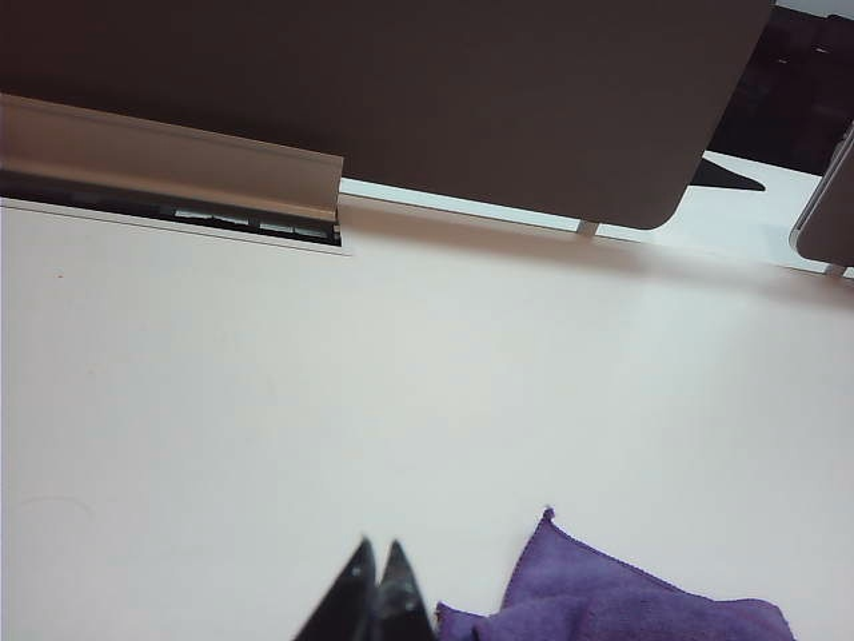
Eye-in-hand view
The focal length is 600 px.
Aligning the TCP with the cloth seen at (x=629, y=609) requires a shift to the right.
In this image, the depth of the cloth seen at (x=629, y=609) is roughly 26.5 centimetres.
The vertical component of the cloth seen at (x=629, y=609)'s offset from the gripper axis, in the wrist image, is 15.9 centimetres down.
